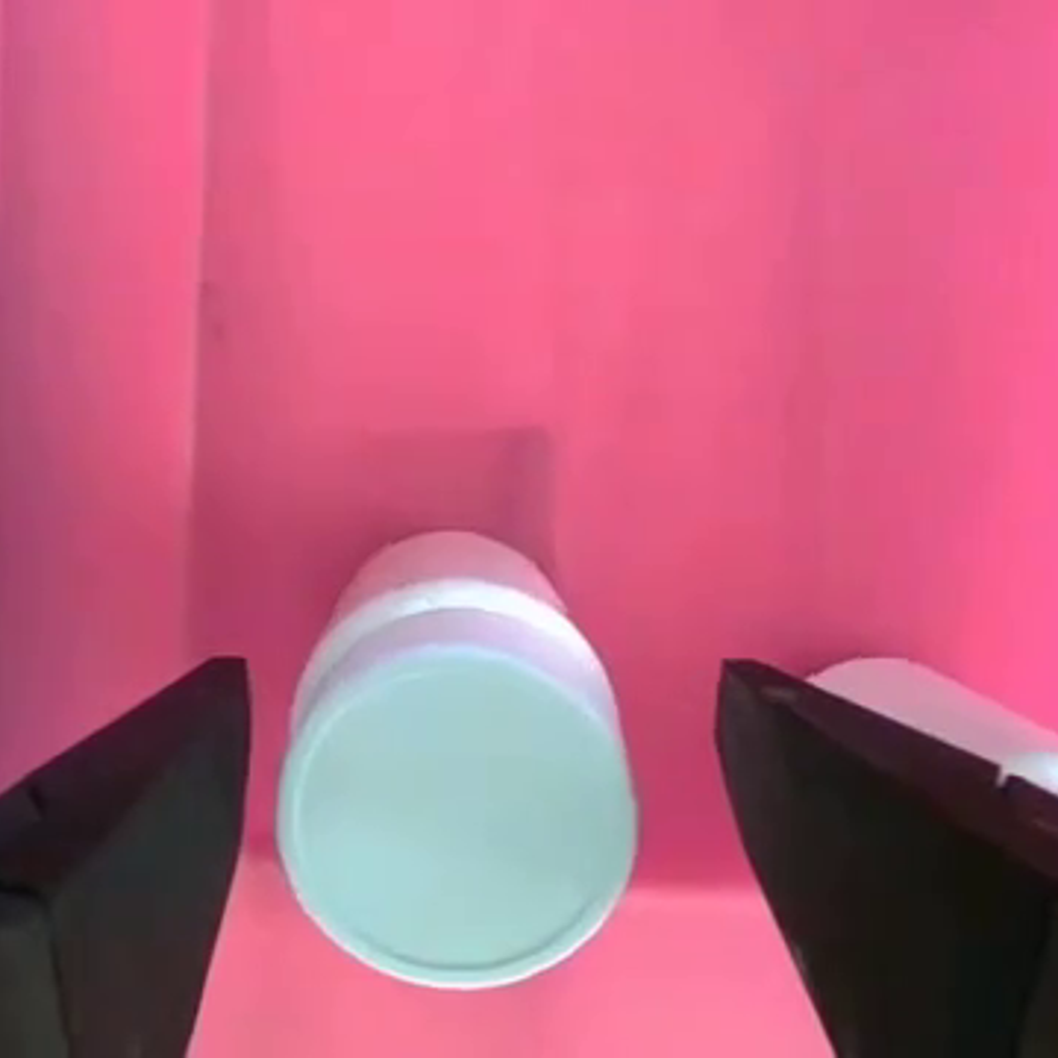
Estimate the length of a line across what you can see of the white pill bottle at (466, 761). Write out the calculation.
Real size ≈ 3.5 cm
Edge pixels: (286, 761), (627, 761)
Size in the image = 627 − 286 = 341 px
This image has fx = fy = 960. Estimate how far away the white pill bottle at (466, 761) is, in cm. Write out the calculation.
Distance = focal length × real size / size in the image = 960 × 3.5 / 341 = 9.9 cm
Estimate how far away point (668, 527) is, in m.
0.162
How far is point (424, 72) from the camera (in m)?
0.154
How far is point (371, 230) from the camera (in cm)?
15.8
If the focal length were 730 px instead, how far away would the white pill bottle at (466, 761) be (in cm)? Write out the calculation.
Distance = focal length × real size / size in the image = 730 × 3.5 / 341 = 7.5 cm
